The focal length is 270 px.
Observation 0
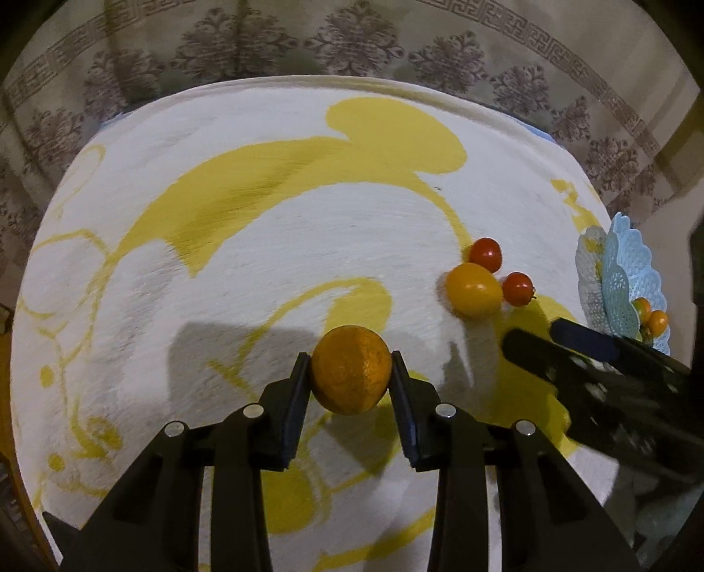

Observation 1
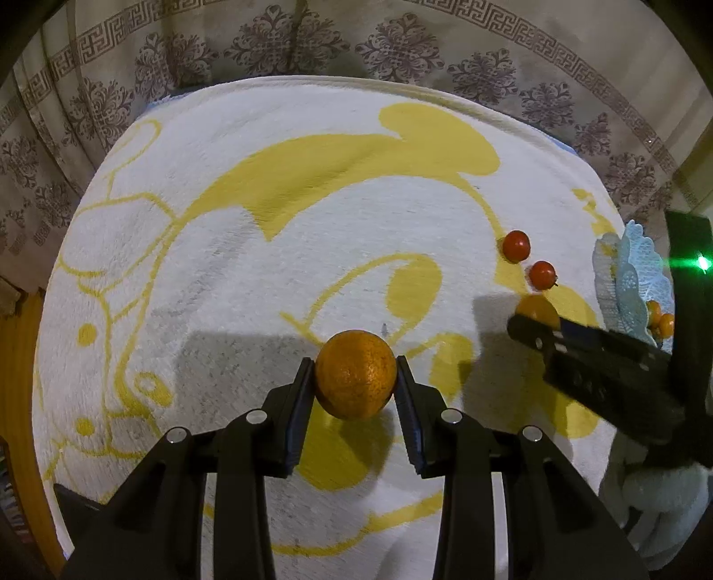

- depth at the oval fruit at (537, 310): 165 mm
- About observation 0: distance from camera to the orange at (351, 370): 101 mm
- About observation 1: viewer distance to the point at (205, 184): 193 mm
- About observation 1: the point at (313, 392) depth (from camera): 107 mm
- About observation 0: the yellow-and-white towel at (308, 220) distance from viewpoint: 186 mm
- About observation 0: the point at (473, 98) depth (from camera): 347 mm
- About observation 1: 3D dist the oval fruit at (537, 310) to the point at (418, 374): 98 mm
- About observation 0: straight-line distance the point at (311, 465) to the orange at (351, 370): 81 mm
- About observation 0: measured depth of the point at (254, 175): 188 mm
